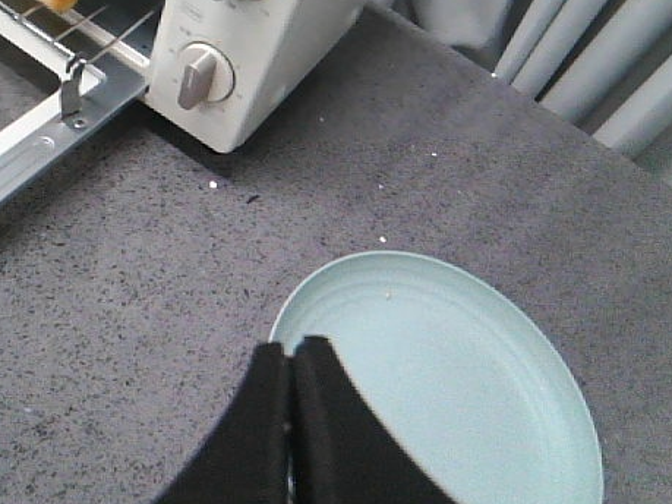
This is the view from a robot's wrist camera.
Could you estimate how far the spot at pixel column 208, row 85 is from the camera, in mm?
393 millimetres.

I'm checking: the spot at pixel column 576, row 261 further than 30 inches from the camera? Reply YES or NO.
NO.

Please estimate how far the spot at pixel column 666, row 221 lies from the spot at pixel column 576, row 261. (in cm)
13.4 centimetres.

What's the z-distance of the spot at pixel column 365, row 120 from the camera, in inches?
21.7 inches.

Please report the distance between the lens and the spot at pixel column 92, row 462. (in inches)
13.1 inches.

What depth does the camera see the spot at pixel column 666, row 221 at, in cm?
63.4 centimetres.

